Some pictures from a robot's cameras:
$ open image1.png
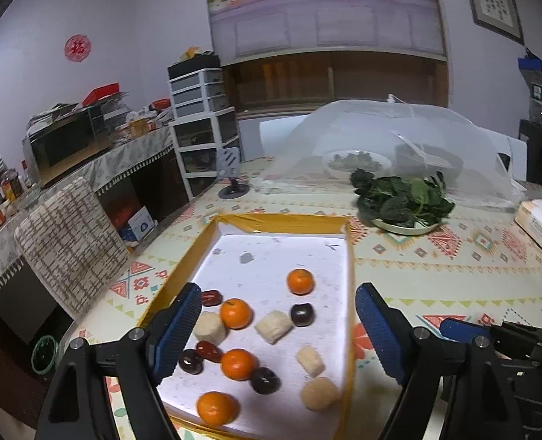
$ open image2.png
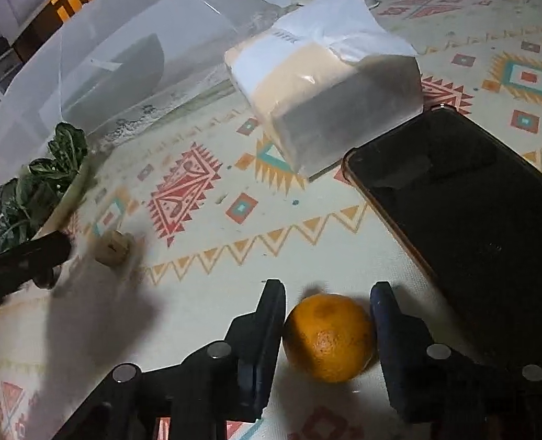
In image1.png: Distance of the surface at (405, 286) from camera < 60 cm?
Yes
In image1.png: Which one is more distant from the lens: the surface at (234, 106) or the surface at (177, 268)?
Looks like the surface at (234, 106).
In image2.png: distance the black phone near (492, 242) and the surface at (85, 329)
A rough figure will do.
Looks like 26 cm.
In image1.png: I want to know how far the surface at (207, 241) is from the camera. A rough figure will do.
I'd estimate 38 cm.
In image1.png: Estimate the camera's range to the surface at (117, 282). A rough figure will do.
That's 35 cm.
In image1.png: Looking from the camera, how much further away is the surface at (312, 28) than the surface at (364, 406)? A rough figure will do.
Roughly 89 cm farther from the camera.
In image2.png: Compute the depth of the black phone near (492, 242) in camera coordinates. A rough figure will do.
10 cm from the camera.
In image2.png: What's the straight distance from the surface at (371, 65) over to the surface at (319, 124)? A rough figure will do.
About 4 cm apart.
